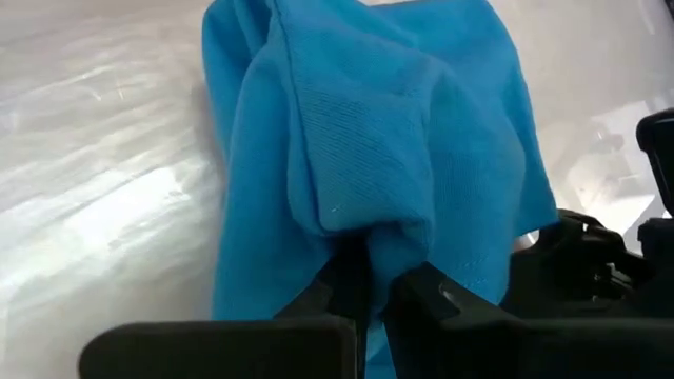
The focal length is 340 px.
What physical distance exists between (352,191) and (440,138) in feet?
0.120

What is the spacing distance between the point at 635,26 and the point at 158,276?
534mm

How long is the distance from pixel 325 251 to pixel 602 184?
0.322 m

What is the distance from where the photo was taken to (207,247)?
0.142m

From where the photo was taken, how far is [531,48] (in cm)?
27.8

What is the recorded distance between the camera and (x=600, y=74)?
0.332 metres

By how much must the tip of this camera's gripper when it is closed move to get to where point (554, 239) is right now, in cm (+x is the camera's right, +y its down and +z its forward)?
(10.1, 0.5, 6.6)

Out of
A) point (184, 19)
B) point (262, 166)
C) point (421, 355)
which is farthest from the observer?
point (184, 19)

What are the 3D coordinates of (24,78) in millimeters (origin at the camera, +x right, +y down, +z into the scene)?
(-113, -41, 122)

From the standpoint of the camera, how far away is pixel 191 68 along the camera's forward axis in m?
0.151

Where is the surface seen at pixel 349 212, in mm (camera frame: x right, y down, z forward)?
(2, 5, 84)

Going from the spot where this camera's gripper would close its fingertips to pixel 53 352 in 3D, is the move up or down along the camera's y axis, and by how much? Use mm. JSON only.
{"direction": "down", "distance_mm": 34}

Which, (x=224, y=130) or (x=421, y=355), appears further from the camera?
(x=224, y=130)

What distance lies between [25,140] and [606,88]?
440 millimetres

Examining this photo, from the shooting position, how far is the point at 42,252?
11.6 cm

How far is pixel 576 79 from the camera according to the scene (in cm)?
30.8

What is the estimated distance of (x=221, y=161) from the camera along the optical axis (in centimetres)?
15.1

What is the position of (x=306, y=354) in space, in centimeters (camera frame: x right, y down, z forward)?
(-0.3, 1.7, 3.6)

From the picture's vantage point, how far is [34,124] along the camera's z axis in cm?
12.1

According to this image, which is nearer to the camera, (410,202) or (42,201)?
(410,202)

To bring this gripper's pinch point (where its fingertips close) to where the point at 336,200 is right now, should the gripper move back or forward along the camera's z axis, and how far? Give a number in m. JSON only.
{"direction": "back", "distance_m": 0.025}

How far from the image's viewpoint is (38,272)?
114 mm

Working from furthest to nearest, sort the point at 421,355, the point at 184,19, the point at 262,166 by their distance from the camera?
the point at 184,19 → the point at 262,166 → the point at 421,355

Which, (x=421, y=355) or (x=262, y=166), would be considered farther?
(x=262, y=166)

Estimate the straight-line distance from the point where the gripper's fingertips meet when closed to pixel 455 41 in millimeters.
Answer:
82

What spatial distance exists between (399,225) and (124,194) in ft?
0.355

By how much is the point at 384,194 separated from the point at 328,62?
0.040 meters
